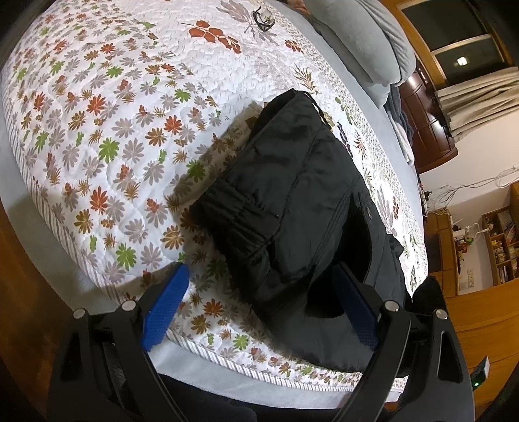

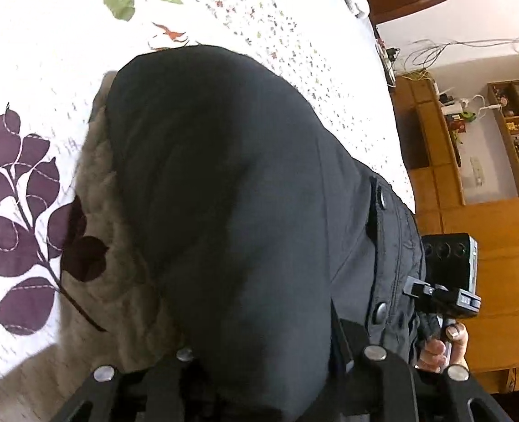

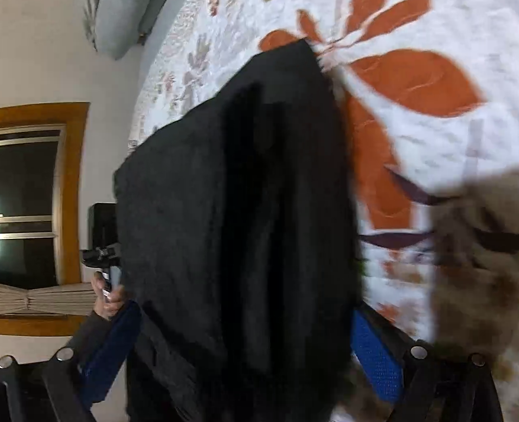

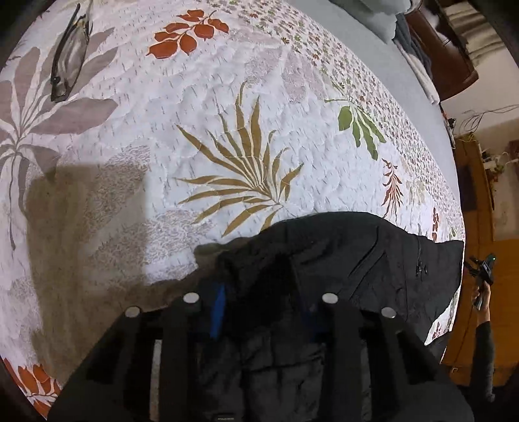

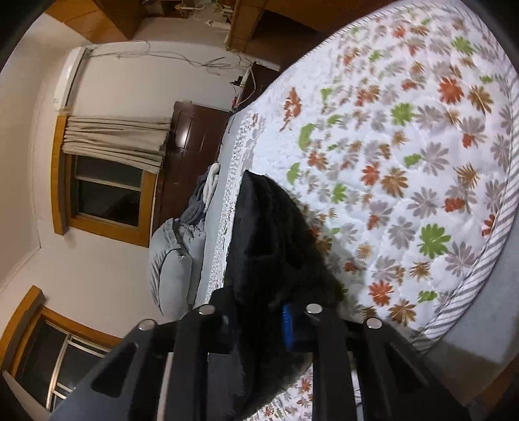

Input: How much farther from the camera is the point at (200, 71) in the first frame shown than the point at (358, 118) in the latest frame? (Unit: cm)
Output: 4.3
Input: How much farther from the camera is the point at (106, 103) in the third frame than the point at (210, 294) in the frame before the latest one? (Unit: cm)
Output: 140.1
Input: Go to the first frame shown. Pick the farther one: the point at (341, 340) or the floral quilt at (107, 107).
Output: point at (341, 340)
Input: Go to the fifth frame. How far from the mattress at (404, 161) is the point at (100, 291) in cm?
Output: 268.9
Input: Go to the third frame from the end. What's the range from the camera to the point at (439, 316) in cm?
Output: 6.4
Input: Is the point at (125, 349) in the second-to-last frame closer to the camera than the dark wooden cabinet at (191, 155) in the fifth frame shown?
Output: yep
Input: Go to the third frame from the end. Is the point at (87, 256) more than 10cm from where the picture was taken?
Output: yep
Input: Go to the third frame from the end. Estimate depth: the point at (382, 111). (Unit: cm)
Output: 8.4
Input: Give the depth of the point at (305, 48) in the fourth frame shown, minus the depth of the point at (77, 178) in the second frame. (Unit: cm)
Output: 8.2
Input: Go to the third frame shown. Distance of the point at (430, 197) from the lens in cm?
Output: 6.9
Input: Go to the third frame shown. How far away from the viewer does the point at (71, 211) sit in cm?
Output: 133.5
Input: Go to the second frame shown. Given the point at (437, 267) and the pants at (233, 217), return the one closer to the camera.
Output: pants at (233, 217)
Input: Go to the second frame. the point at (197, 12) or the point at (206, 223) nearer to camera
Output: point at (206, 223)
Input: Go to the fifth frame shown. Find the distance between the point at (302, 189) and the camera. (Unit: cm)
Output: 15.7
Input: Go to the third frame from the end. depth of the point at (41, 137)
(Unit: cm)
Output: 123.8
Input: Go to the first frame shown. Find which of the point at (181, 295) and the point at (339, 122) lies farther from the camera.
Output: point at (339, 122)
